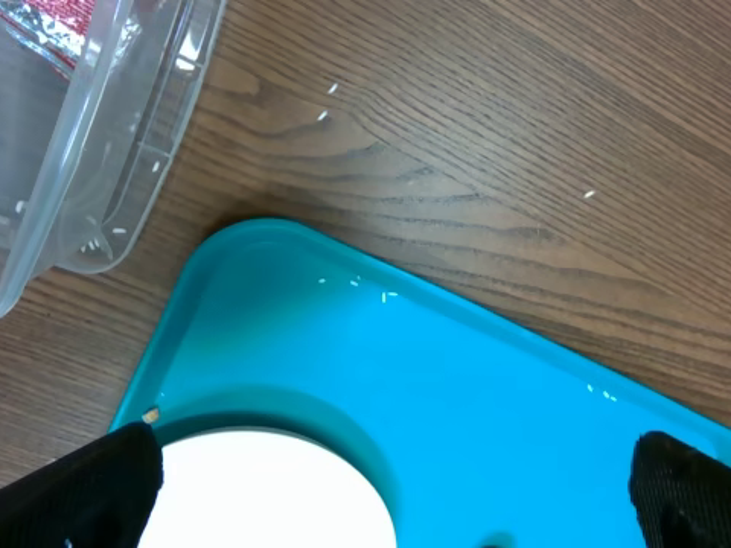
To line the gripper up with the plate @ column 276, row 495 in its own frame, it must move 17 centimeters down.
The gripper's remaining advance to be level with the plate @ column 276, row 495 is 14 centimeters.
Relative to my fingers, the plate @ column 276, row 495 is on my left.
